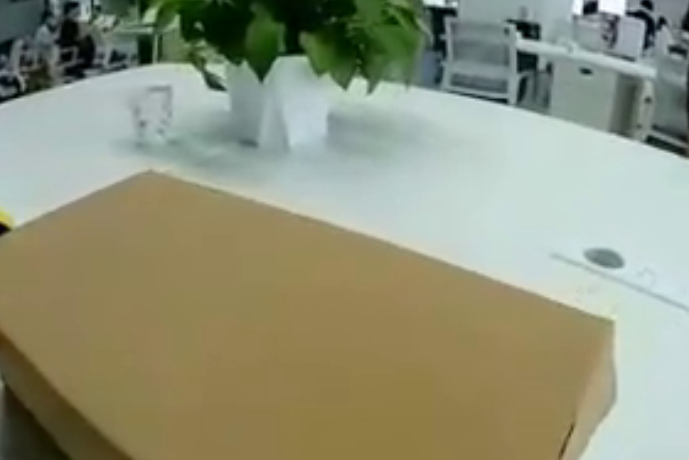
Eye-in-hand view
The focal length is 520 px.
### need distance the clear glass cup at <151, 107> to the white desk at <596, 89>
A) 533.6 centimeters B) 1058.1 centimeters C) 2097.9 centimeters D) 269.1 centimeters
D

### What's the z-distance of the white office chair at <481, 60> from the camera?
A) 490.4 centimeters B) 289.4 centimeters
B

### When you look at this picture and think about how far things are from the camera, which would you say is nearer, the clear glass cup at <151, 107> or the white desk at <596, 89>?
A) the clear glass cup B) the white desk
A

